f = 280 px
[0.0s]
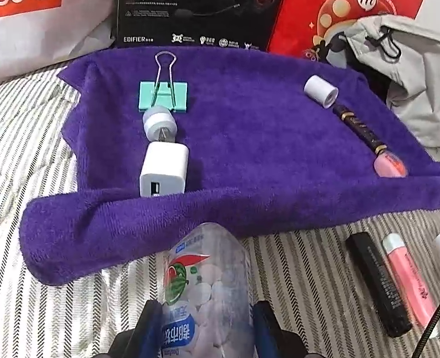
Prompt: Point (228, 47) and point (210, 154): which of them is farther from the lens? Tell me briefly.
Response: It would be point (228, 47).

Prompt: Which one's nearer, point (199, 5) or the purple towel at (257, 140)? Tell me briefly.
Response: The closer one is the purple towel at (257, 140).

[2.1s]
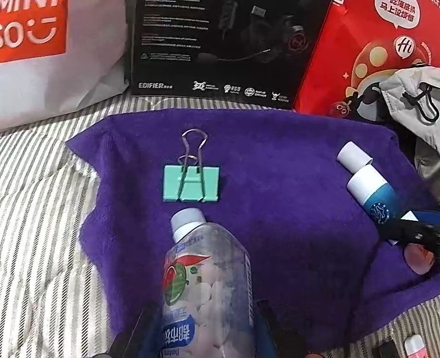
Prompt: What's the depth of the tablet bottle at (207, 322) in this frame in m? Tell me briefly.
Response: Around 0.083m.

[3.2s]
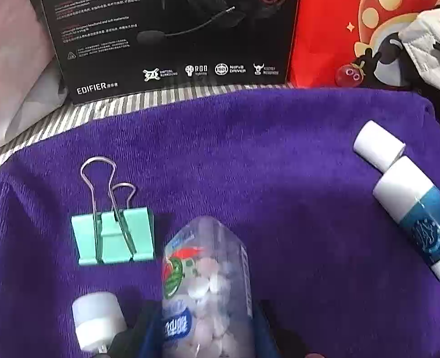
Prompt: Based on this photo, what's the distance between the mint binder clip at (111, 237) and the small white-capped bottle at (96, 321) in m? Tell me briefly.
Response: Around 0.046m, point to point.

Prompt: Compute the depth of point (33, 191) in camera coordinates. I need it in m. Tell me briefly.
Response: That's 0.137m.

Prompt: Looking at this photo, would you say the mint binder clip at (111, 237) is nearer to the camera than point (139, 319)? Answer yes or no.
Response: No

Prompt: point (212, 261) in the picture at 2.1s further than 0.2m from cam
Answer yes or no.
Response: No

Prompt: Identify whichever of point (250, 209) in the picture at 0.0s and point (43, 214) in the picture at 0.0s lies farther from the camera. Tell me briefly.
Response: Point (250, 209) in the picture at 0.0s is further away.

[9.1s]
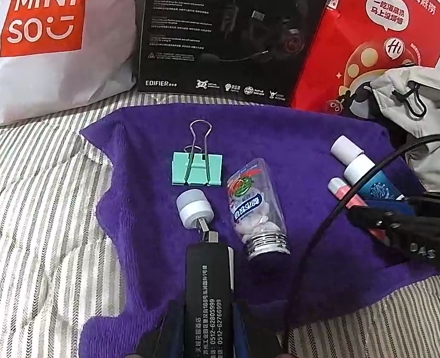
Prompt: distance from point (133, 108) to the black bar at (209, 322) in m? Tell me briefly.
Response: My estimate is 0.205m.

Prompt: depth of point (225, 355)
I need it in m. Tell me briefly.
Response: It's roughly 0.096m from the lens.

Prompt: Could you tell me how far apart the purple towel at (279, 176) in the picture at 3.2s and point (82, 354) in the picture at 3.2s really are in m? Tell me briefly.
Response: 0.150m

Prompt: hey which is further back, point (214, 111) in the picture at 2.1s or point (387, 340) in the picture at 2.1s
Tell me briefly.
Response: Looks like point (214, 111) in the picture at 2.1s.

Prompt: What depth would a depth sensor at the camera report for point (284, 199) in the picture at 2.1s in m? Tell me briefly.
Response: Roughly 0.235m.

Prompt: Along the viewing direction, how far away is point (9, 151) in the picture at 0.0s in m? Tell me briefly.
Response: Maybe 0.186m.

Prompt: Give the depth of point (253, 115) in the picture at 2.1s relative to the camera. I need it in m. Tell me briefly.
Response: 0.267m or so.

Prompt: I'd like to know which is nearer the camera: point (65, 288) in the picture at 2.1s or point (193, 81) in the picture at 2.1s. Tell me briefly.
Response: That's point (65, 288) in the picture at 2.1s.

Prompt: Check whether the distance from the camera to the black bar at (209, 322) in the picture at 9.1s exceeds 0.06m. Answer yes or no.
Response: Yes

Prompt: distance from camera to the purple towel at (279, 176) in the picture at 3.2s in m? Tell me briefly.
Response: The purple towel at (279, 176) in the picture at 3.2s sits about 0.174m away.

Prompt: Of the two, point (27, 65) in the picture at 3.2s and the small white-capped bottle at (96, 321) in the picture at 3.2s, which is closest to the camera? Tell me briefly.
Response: The small white-capped bottle at (96, 321) in the picture at 3.2s sits closer.

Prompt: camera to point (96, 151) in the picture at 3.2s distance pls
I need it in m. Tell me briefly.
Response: Somewhere near 0.160m.

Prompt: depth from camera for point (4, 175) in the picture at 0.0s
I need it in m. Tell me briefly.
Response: The depth is 0.170m.

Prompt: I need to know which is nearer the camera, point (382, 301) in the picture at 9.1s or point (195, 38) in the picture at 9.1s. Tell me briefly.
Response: That's point (382, 301) in the picture at 9.1s.

